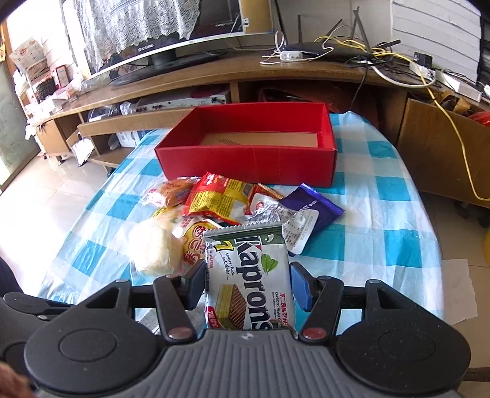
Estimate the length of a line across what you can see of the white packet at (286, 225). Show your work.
Actual size ≈ 7.8 cm
Endpoints: (251, 212), (310, 234)
Size in pixels = √((310 − 251)² + (234 − 212)²) = 63 px
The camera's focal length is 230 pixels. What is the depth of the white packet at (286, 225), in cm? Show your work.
Distance from the camera = focal length × actual size / size in pixels = 230 × 7.8 / 63 = 28.5 cm
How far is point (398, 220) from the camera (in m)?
0.27
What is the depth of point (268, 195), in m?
0.33
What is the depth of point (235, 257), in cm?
13.7
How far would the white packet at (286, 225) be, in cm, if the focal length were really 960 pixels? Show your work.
Distance from the camera = focal length × actual size / size in pixels = 960 × 7.8 / 63 = 118.9 cm
